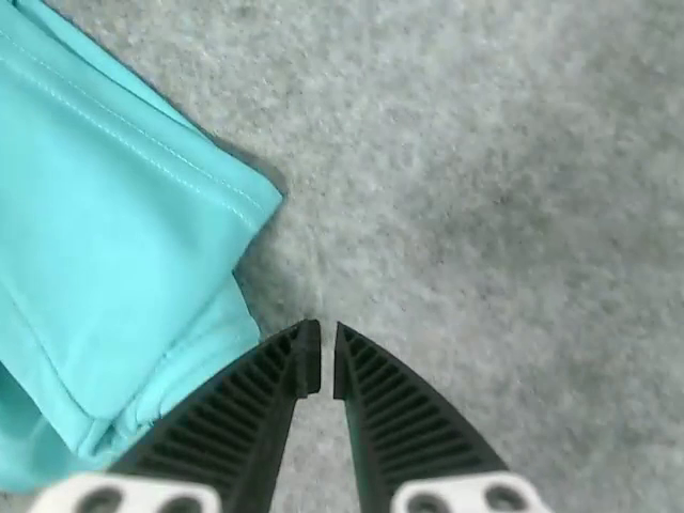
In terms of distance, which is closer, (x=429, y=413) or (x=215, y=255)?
(x=429, y=413)

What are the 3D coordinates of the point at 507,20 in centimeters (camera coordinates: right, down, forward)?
(5.2, -8.0, 16.3)

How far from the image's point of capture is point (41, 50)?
0.161 metres

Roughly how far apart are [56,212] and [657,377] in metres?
0.236

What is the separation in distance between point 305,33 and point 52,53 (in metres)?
0.085

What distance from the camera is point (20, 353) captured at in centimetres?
17.1

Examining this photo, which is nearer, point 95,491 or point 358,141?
point 95,491

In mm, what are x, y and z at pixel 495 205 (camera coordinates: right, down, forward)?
(53, -19, 178)

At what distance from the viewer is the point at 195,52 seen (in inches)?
6.39

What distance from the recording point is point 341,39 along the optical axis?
0.163 meters

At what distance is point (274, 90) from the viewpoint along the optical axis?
0.544ft

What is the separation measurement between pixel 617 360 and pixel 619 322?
16 millimetres

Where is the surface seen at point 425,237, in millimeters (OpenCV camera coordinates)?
(28, -7, 180)

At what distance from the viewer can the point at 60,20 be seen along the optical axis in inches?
6.24

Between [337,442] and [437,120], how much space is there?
13.3 cm

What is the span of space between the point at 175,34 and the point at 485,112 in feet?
0.356

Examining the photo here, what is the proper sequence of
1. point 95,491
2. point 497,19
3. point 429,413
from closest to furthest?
point 95,491, point 429,413, point 497,19

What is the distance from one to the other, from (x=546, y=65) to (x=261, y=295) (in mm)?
131

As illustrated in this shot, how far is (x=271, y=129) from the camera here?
169 millimetres

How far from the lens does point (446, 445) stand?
0.088m

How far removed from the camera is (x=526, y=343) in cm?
19.1

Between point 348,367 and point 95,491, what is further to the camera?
point 348,367

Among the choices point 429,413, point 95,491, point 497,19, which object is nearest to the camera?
point 95,491
